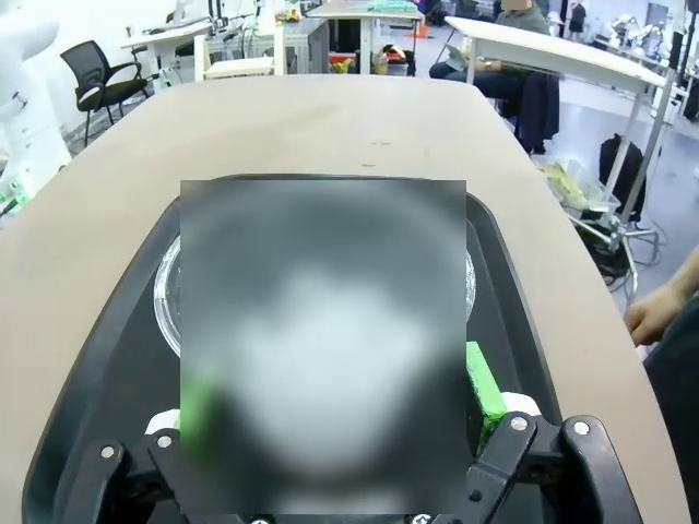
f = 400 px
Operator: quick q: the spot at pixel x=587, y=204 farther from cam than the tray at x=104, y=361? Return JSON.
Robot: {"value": true}
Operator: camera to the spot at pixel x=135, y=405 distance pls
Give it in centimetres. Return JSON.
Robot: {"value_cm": 18.0}
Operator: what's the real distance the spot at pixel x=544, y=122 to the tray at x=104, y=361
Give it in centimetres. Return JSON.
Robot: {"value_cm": 267.5}
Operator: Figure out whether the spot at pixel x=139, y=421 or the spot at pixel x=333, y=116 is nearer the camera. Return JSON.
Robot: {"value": "spot at pixel x=139, y=421"}
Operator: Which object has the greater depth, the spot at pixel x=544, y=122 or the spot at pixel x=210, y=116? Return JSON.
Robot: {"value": "spot at pixel x=544, y=122"}
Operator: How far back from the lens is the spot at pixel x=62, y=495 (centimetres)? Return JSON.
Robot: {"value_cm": 13.1}
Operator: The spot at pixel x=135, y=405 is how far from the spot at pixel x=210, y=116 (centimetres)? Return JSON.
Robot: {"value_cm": 44.2}
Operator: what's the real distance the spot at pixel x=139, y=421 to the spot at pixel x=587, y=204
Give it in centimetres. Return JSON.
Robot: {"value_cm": 223.6}
